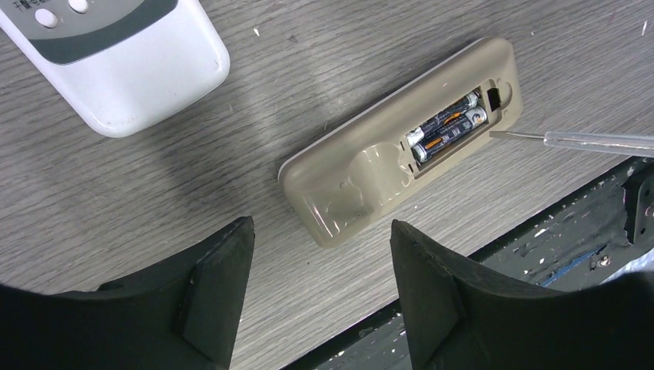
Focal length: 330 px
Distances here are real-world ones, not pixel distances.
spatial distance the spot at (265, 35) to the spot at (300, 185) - 6 centimetres.
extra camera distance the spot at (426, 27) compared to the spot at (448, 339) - 8 centimetres.
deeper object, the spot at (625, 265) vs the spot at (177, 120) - The spot at (625, 265).
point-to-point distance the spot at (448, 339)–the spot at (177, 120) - 12 centimetres.
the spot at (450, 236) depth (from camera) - 21 centimetres.
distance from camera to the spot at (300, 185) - 14 centimetres.
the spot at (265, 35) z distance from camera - 13 centimetres.
